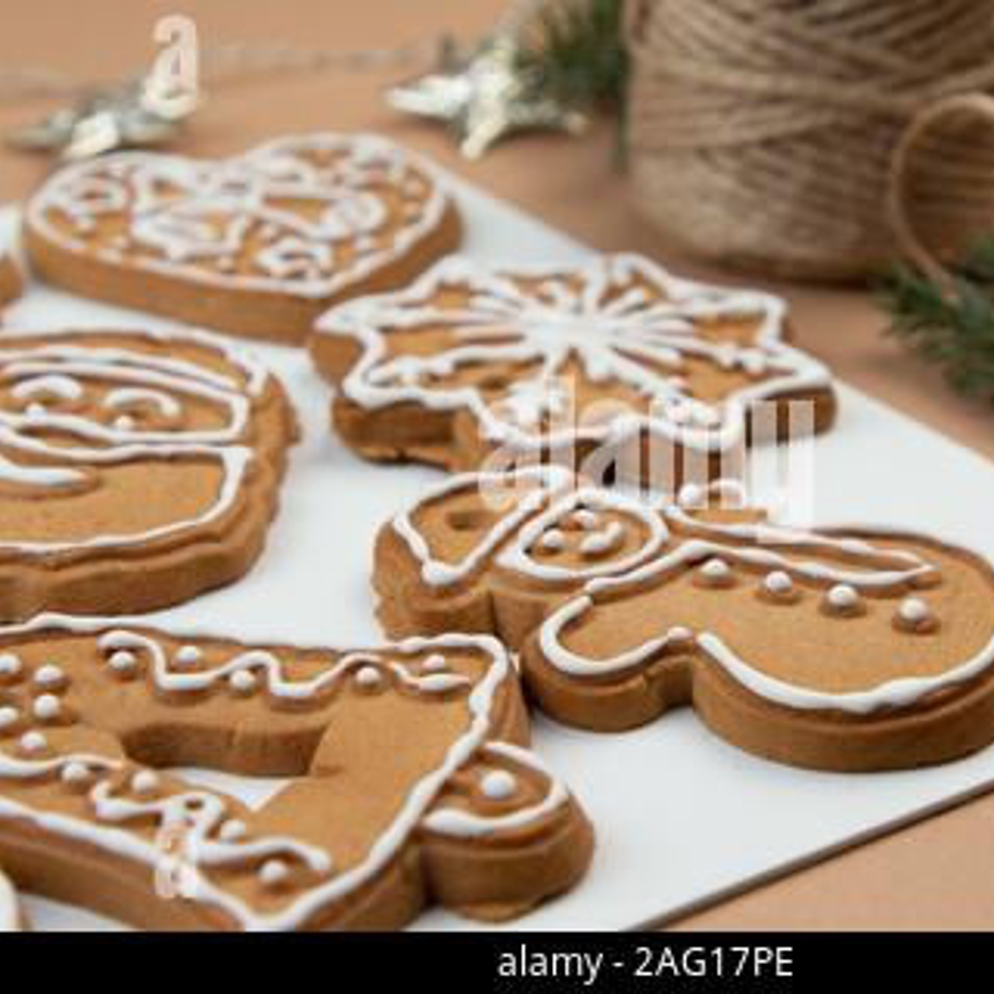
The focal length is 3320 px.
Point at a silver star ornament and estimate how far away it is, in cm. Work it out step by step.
Position in the image: (483, 97)
Edges: (392, 88), (582, 116)
Apparent span = sqrt((582 - 392)^2 + (116 - 88)^2) = 192 px
Actual span ≈ 4.0 cm
Distance = focal length * actual span / apparent span = 3320 * 4.0 / 192 = 69.2 cm
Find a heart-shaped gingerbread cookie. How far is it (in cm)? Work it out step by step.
Position in the image: (243, 231)
Edges: (26, 240), (458, 222)
Apparent span = sqrt((458 - 26)^2 + (240 - 222)^2) = 432 px
Actual span ≈ 7.9 cm
Distance = focal length * actual span / apparent span = 3320 * 7.9 / 432 = 60.7 cm
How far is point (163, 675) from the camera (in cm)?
47.3
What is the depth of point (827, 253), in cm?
61.2
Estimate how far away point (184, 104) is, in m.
0.69
